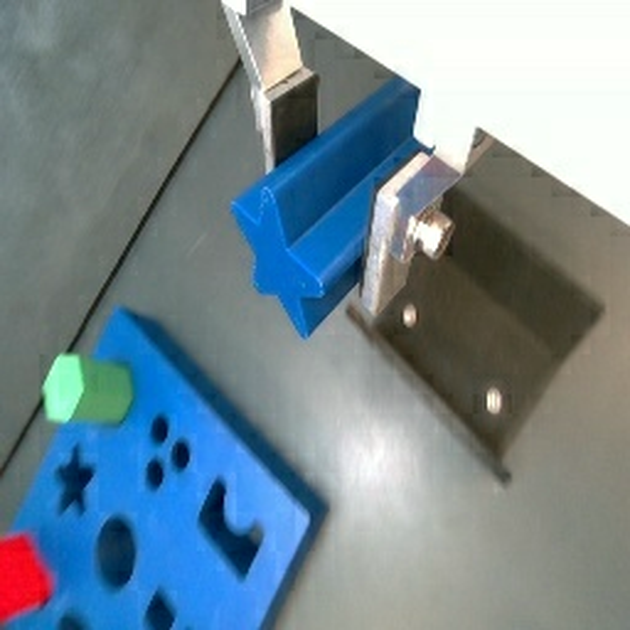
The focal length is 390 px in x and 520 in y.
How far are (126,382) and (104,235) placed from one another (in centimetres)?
14.6

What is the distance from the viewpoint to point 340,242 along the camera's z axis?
0.125 meters

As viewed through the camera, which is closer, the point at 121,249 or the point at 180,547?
the point at 180,547

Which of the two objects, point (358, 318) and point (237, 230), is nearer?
point (358, 318)

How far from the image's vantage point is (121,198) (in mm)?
402

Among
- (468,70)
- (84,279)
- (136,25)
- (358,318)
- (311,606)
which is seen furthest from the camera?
(84,279)

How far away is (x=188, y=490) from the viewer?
29.8 centimetres

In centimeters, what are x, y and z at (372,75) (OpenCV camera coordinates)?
(6.1, -16.9, 35.5)

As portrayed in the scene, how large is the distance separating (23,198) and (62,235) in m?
0.041

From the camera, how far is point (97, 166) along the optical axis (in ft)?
1.270

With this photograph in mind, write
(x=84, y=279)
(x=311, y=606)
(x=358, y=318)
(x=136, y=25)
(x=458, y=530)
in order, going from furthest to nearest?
(x=84, y=279) > (x=136, y=25) > (x=311, y=606) > (x=458, y=530) > (x=358, y=318)

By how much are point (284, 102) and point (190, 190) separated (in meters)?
0.299

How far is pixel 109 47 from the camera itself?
0.365m

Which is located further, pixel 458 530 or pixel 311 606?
pixel 311 606

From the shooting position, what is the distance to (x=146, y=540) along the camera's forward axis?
0.304m

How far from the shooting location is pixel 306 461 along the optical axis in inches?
12.68

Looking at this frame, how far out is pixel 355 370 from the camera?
32.0 cm

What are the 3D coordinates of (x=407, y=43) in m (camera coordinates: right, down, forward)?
(0.020, -0.041, 0.077)

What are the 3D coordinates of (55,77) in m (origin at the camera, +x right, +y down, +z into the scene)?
(-0.236, -0.169, 0.358)

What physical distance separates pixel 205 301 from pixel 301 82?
266mm

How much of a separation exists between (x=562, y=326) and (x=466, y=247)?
0.075 metres

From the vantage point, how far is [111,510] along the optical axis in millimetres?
319

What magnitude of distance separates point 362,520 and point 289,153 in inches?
9.20
